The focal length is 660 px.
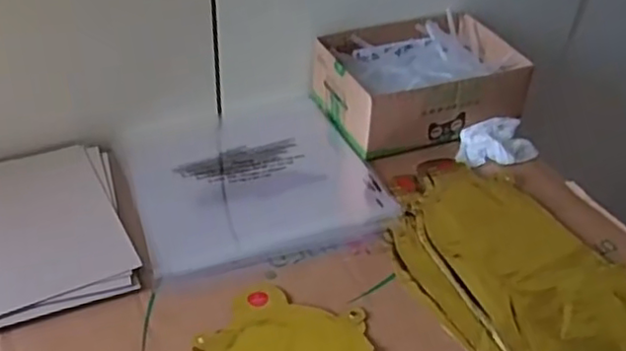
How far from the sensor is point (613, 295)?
0.502 m

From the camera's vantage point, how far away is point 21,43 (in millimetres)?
705

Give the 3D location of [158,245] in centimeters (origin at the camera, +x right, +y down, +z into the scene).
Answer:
(-12.4, 5.6, 52.9)

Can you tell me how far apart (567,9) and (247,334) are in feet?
1.984

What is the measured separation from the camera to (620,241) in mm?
565

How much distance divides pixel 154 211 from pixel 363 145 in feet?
0.660

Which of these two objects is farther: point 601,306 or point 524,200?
point 524,200

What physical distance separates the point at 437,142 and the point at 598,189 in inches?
33.37

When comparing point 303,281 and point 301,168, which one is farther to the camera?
point 301,168

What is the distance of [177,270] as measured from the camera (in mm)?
516

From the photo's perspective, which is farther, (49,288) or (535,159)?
(535,159)

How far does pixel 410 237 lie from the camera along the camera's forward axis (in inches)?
21.57

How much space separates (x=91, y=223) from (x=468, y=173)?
13.15 inches

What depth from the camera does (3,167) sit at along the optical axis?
0.589m

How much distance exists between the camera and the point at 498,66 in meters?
0.664

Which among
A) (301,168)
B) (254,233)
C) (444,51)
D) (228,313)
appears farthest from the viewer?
(444,51)

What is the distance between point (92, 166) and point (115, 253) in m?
0.112

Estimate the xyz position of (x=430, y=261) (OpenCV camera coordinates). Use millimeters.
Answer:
(95, 69, 529)

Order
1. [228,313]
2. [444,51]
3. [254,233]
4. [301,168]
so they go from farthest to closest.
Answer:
[444,51], [301,168], [254,233], [228,313]

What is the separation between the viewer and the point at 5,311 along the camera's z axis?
18.64 inches

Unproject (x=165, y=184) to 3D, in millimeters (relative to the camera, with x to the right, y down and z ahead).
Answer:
(-131, 8, 585)

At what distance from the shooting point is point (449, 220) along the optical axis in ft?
1.847

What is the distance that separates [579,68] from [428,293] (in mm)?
964
